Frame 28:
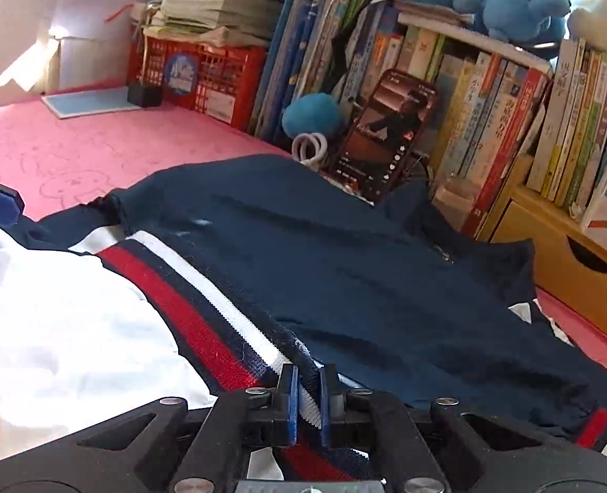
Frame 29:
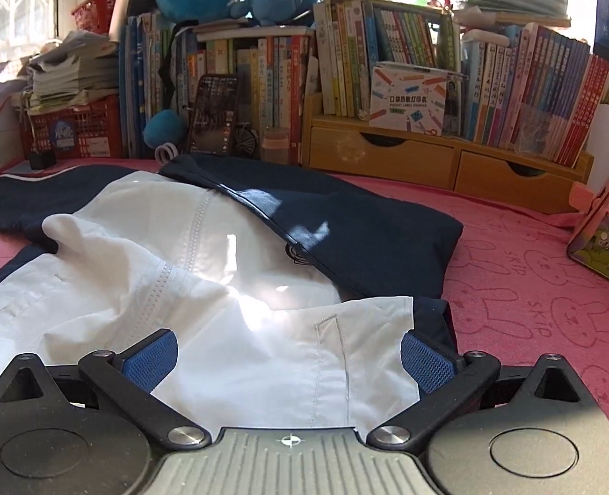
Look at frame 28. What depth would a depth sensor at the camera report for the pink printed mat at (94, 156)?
41.0 centimeters
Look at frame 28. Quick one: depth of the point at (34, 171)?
35.3 centimeters
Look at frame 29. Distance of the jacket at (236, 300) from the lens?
24.0 centimeters
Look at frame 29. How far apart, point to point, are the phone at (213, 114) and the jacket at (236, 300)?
42.9 centimeters
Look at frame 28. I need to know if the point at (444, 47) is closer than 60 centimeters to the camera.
yes
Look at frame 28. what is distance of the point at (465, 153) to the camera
44.4 centimeters
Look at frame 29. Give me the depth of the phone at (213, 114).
55.9 centimeters
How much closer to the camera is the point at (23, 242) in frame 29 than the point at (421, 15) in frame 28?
7.2 centimeters
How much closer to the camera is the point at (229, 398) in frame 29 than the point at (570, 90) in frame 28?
20.3 centimeters
